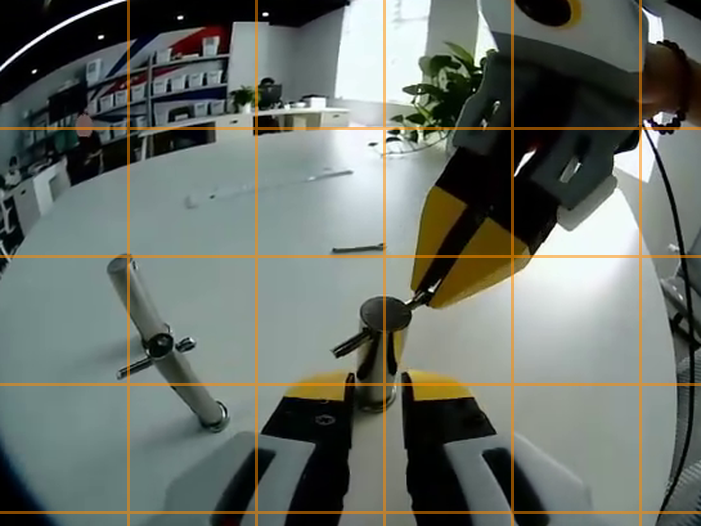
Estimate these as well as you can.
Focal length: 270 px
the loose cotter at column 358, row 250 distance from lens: 26 centimetres.
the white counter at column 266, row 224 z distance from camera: 30 centimetres.
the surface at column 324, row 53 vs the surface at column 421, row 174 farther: The surface at column 324, row 53.
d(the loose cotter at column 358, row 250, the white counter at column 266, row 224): 11 centimetres.
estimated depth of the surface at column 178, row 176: 47 centimetres.
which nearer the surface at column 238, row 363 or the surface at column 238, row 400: The surface at column 238, row 400.
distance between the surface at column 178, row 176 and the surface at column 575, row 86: 61 centimetres.
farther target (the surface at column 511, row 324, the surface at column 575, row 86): The surface at column 511, row 324.
